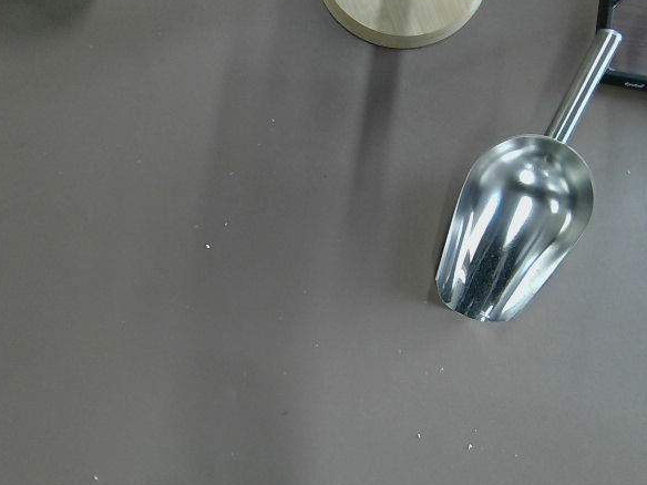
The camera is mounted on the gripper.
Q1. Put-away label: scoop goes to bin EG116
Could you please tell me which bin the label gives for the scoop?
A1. Bin EG116

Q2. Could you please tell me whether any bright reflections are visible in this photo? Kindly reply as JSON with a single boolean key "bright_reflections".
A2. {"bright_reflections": true}

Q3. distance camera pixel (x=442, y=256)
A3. 15.9 inches

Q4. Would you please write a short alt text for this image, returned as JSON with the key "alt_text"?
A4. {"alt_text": "A shiny metal scoop on a grey-brown surface scattered with small pale specks, with a round wooden object partly in view at the top."}

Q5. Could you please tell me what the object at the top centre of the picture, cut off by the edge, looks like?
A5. It is a round, pale wooden object with a smooth edge.

